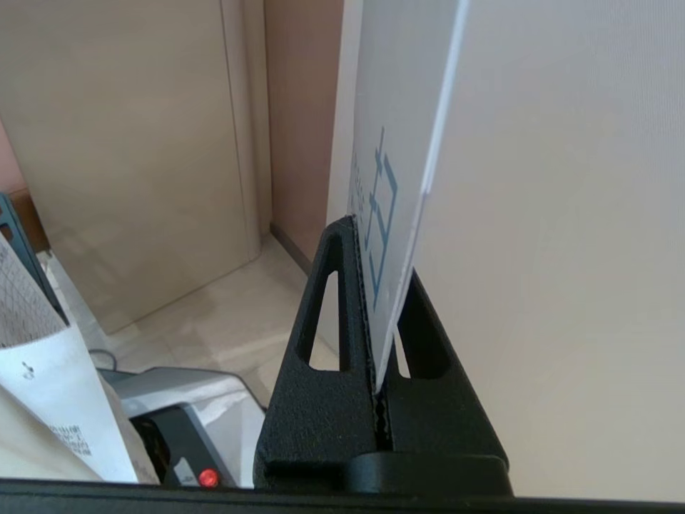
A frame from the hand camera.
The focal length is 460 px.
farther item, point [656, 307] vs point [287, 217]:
point [287, 217]
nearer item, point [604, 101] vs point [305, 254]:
point [604, 101]
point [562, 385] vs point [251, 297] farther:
point [251, 297]
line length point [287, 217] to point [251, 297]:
209 millimeters
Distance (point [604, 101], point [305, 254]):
836 millimeters
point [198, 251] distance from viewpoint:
1019 millimeters
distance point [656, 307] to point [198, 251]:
860 millimeters
